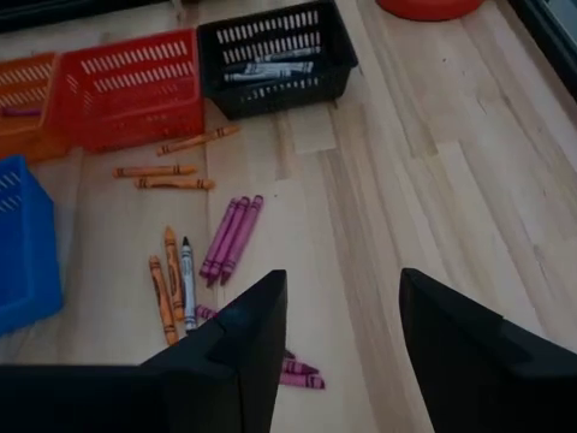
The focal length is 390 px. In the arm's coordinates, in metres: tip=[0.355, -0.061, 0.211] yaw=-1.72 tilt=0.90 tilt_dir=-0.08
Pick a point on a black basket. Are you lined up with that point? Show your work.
Black basket: pixel (274, 54)
Spot straight below the gripper: (348, 387)
Error right in the picture ≈ -0.068 m
Error up in the picture ≈ 0.361 m
Picture right, in the arm's axes = (cos(yaw), sin(yaw)) = (cos(-1.72), sin(-1.72)) = (-0.149, -0.989)
Picture up, in the arm's axes = (-sin(yaw), cos(yaw)) = (0.989, -0.149)
Move = error right × picture right + error up × picture up = -0.068 × (-0.149, -0.989) + 0.361 × (0.989, -0.149) = (0.367, 0.013) m
Target = tip + move = (0.355, -0.061) + (0.367, 0.013) = (0.722, -0.048) m
Distance to move = √(0.367² + 0.013²) = 0.367 m
Lined up (within 0.02 m)? 0.367 ≥ 0.02, so no
